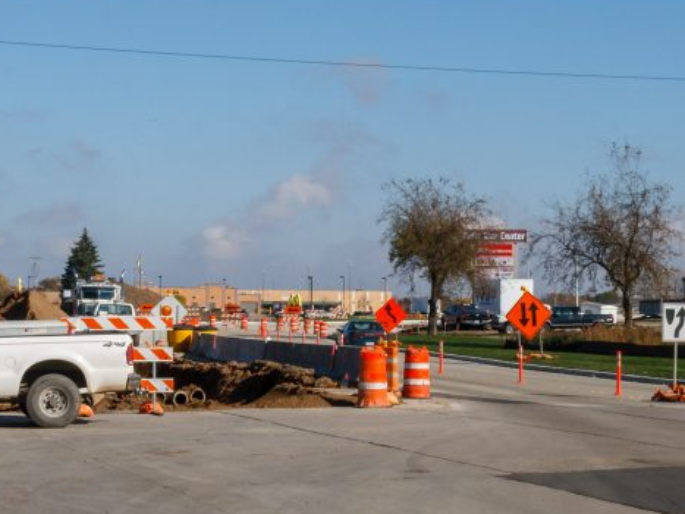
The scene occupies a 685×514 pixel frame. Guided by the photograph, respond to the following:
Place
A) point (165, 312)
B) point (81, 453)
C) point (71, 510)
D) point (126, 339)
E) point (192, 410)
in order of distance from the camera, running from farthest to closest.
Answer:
point (165, 312) → point (192, 410) → point (126, 339) → point (81, 453) → point (71, 510)

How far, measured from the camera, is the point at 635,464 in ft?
57.2

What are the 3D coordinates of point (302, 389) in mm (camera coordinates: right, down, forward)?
(-788, 2647, 28580)

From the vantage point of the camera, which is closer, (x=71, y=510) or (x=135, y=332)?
(x=71, y=510)

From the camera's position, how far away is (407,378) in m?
27.7

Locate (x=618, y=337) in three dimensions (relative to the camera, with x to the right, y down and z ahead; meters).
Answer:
(11.42, 3.31, 59.19)

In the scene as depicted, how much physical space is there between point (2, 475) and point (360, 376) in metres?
11.5

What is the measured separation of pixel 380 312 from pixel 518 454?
1606 centimetres

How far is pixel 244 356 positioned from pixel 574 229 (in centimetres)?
3297

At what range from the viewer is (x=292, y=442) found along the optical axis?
19752 millimetres

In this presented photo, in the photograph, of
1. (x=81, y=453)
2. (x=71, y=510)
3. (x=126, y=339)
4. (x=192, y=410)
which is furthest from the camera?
(x=192, y=410)

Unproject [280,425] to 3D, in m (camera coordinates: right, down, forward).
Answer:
(-0.97, 2.64, 22.48)

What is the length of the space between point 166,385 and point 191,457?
20.1 feet

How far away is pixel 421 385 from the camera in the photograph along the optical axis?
27.6 metres

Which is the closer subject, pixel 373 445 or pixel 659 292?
pixel 373 445

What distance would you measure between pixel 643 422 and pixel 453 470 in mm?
8625

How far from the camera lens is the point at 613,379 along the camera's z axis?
42.8 m

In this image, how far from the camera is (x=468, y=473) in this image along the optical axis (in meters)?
16.4

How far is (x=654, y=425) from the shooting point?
2366 cm

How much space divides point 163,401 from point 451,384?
11.7m

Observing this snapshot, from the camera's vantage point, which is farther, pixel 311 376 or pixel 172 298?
pixel 172 298

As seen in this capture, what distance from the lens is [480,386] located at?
1472 inches

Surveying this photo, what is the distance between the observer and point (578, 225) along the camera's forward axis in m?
72.7
